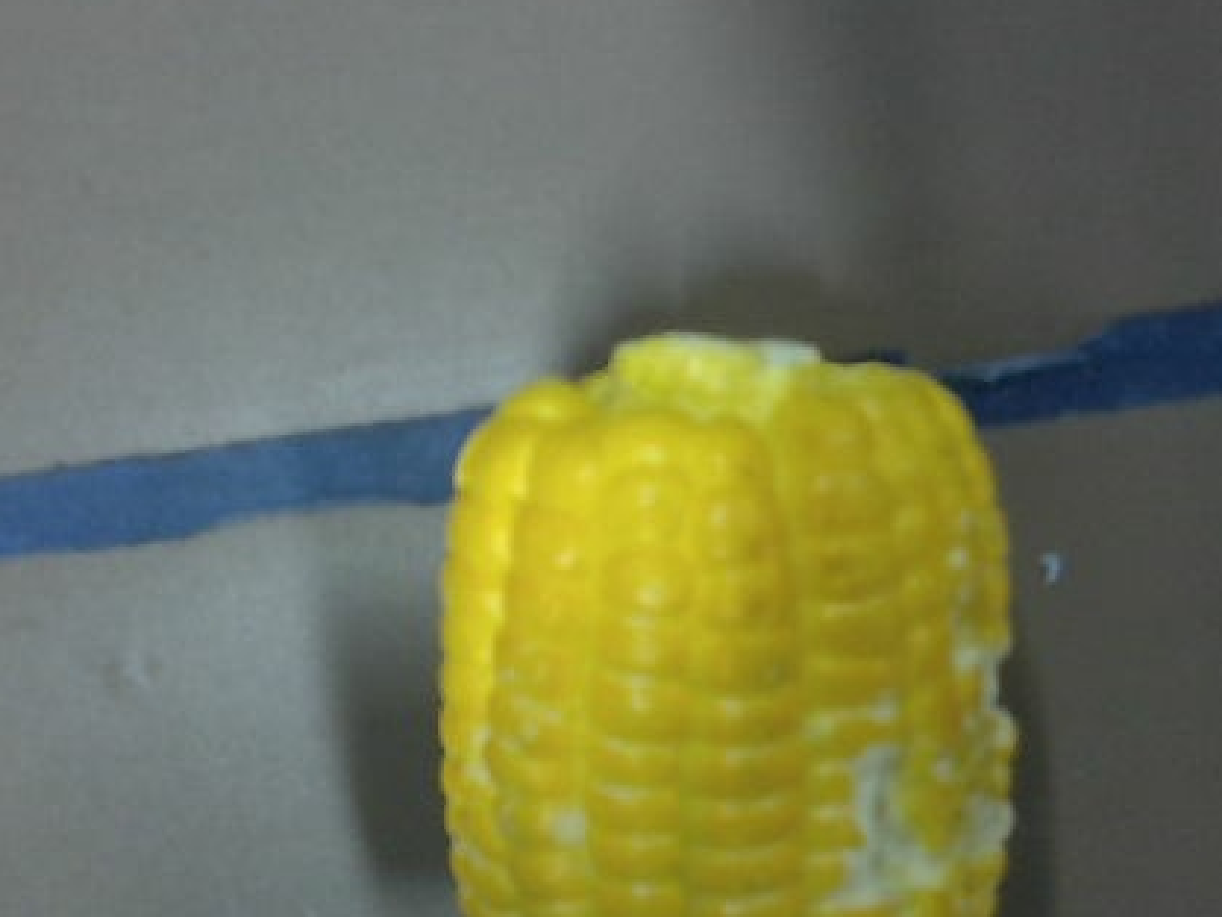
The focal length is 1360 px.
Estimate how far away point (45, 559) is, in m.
0.160
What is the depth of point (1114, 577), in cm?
15.4
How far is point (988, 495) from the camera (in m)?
0.123
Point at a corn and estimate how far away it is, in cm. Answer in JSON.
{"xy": [732, 739], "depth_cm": 11.2}
